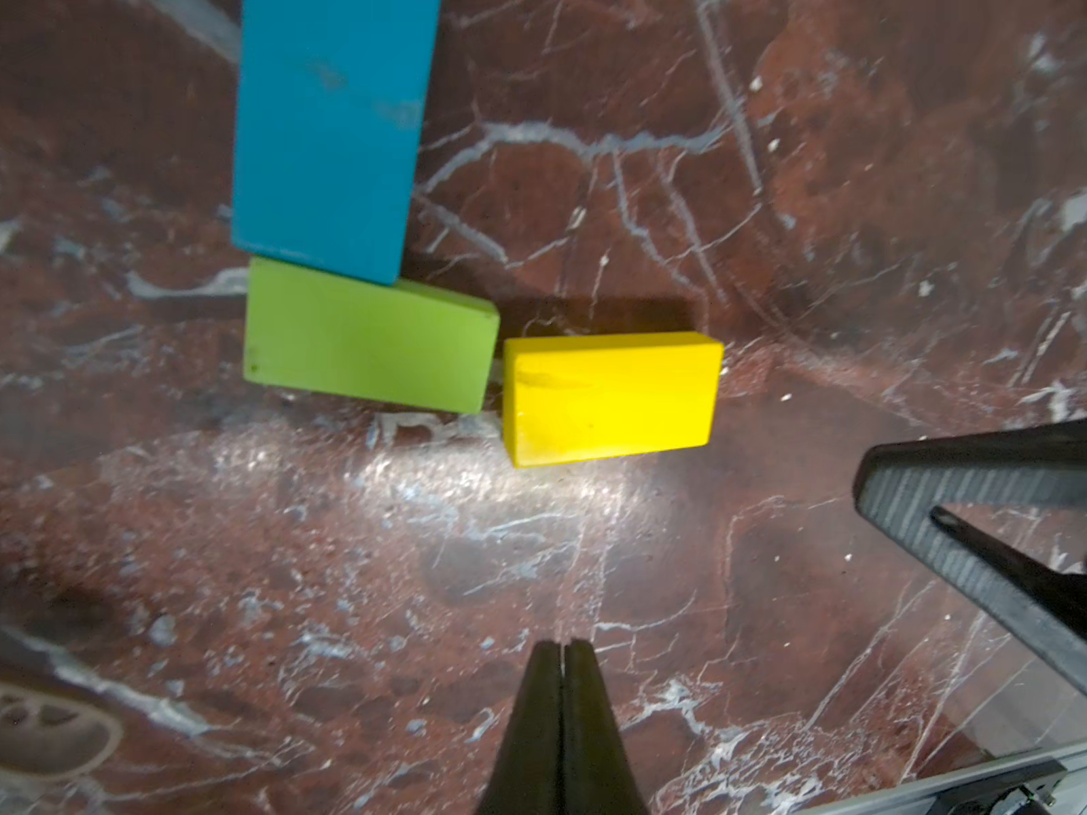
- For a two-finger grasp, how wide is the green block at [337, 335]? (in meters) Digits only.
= 0.024
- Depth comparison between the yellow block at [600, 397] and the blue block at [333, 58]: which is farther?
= yellow block
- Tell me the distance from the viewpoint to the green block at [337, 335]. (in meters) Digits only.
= 0.096
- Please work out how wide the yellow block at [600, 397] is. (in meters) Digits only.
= 0.031
